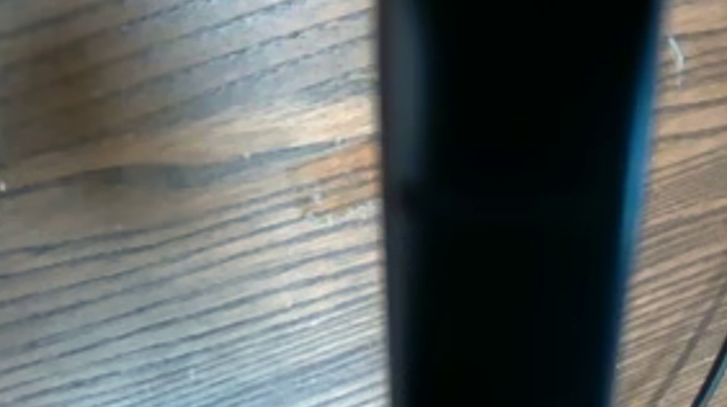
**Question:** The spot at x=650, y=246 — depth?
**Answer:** Approximately 27.2cm.

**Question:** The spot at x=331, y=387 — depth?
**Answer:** Approximately 24.0cm.

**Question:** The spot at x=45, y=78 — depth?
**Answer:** Approximately 19.5cm.

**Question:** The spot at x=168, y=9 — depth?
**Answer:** Approximately 20.1cm.

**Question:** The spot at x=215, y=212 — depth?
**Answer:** Approximately 21.6cm.

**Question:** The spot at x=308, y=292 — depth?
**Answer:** Approximately 23.0cm.

